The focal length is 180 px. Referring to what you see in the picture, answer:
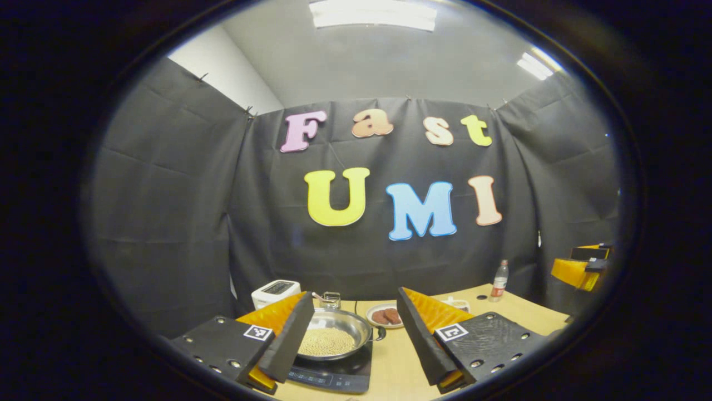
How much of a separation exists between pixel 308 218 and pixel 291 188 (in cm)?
22.0

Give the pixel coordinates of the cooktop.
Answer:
(334, 376)

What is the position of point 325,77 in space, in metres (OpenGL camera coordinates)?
(-0.402, 1.927, -1.785)

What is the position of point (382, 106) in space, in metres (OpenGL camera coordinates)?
(0.186, 0.771, -1.049)

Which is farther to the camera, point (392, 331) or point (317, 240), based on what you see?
point (317, 240)

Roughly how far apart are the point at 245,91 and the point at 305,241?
1991mm

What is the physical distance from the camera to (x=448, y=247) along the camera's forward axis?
840mm

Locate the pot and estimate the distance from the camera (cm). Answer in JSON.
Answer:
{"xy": [334, 334], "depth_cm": 43.1}

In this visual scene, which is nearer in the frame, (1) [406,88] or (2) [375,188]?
(2) [375,188]

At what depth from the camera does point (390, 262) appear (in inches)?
33.94

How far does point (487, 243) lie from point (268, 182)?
1.370 metres

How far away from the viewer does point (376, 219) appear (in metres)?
0.904

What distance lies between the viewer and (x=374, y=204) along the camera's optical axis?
0.916 m

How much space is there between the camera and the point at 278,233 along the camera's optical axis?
915 millimetres

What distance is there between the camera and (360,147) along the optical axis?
3.230 ft

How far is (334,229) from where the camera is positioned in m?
0.907

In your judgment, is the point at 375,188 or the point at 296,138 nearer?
the point at 375,188

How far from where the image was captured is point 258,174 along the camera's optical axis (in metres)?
0.992

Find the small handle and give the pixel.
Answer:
[381, 333]

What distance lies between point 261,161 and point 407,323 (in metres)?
1.197
